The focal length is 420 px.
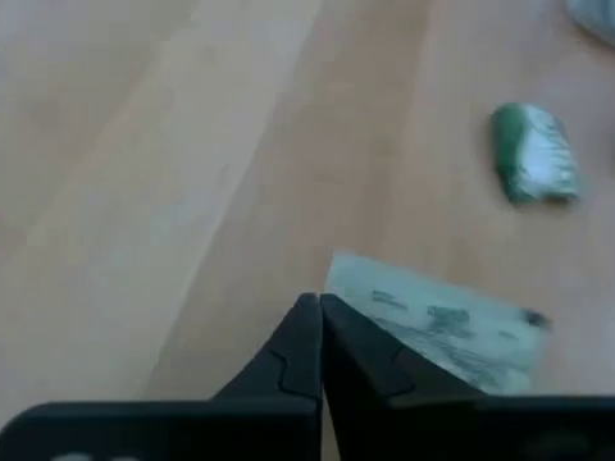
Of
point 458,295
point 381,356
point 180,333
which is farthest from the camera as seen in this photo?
point 458,295

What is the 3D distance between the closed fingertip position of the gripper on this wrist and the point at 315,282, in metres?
0.009

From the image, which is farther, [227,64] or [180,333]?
[227,64]

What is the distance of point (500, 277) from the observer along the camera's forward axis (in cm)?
13.3

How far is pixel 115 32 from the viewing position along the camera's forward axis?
146mm

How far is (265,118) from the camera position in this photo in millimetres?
142

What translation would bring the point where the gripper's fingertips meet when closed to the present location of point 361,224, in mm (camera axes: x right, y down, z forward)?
(15, -22, 20)

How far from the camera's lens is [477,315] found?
120mm

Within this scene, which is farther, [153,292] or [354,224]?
[354,224]

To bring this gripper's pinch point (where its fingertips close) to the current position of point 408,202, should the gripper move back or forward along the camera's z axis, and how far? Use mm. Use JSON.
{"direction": "forward", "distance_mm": 29}

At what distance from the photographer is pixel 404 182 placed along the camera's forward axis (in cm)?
14.3

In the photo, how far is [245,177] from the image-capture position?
0.421 ft

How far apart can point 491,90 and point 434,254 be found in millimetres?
90

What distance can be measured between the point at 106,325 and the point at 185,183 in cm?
4.6

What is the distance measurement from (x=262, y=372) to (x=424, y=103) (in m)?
0.134

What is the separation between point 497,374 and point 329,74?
0.117 meters

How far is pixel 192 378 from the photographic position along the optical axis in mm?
97

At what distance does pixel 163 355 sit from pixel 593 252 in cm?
14.2

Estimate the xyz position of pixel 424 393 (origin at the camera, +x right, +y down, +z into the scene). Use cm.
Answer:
(1.6, 2.3, 6.0)

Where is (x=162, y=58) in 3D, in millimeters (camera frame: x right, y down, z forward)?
(-52, -62, 145)

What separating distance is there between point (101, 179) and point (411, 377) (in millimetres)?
99

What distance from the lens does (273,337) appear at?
8.0 cm

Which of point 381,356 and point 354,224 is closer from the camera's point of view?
point 381,356

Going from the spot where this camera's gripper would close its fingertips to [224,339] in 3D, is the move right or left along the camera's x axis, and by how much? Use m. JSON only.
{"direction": "left", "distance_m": 0.023}

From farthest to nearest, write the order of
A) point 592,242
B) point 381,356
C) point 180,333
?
point 592,242 → point 180,333 → point 381,356

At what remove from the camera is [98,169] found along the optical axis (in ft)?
0.385

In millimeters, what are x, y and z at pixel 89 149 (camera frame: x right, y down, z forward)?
(-66, -25, 120)
